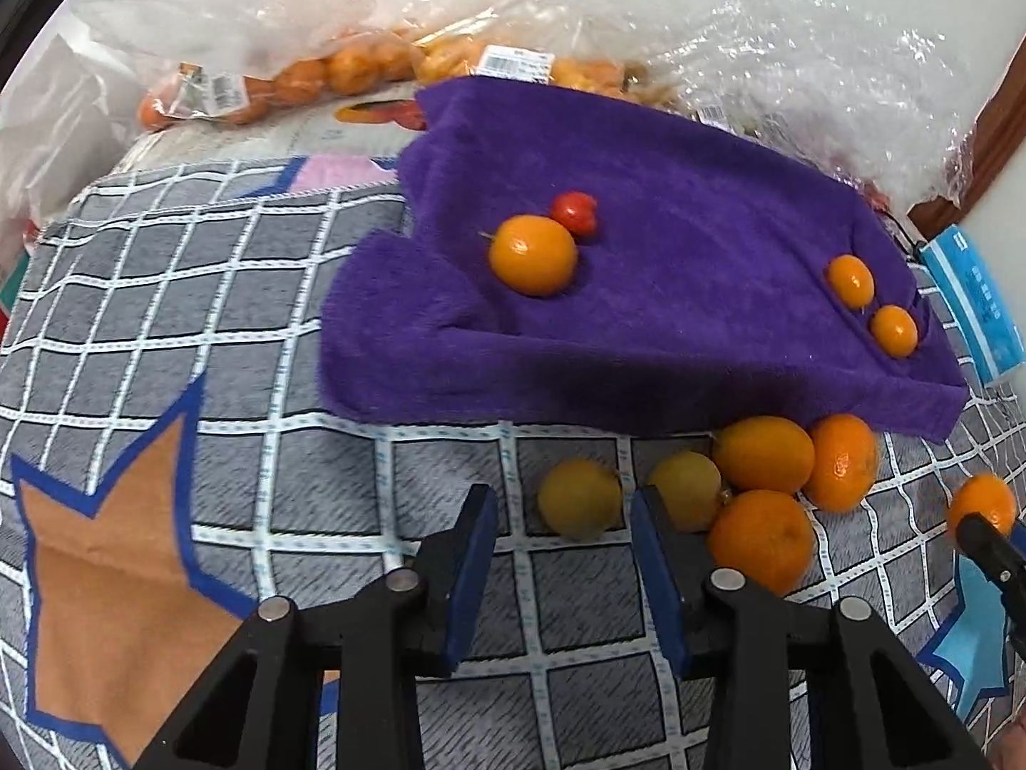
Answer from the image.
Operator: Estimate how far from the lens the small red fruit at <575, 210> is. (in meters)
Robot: ~0.185 meters
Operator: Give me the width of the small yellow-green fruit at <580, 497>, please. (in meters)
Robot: ~0.026 meters
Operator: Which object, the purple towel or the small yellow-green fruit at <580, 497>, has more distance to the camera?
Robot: the purple towel
